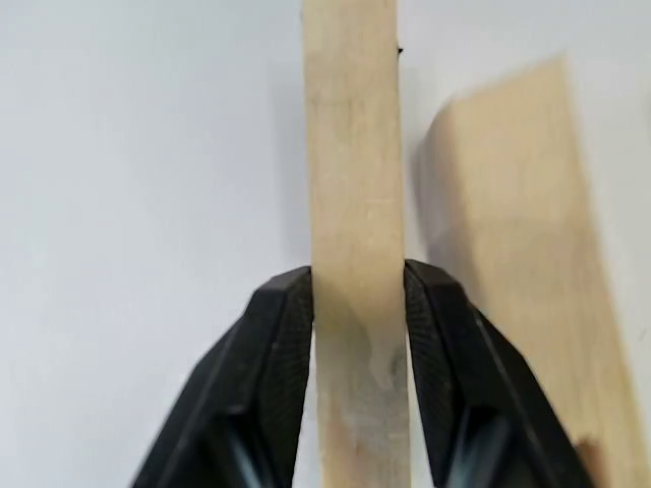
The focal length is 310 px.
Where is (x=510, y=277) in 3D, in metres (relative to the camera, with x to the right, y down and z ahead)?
(0.056, 0.006, 0.105)

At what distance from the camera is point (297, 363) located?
7.4 cm

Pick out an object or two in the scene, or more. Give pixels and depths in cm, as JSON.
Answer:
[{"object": "leg", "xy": [519, 225], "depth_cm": 10.8}, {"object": "crossbar", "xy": [351, 183], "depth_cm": 9.2}]

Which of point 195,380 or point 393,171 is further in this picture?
point 393,171

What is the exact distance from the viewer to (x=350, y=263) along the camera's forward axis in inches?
3.52

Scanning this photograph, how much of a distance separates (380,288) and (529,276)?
2.18 inches

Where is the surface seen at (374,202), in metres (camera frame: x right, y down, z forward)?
(0.009, -0.017, 0.091)

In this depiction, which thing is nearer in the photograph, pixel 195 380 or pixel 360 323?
pixel 195 380

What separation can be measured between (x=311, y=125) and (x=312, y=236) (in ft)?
0.11

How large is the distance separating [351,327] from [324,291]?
1.3cm

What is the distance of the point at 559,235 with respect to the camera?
4.23 inches

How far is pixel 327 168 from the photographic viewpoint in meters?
0.09

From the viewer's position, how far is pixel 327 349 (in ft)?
0.29

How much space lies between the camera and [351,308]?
0.290 feet

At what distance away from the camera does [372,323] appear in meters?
0.09

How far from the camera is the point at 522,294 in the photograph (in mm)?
104

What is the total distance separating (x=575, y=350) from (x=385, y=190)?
0.08 meters

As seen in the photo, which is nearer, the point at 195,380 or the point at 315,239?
the point at 195,380
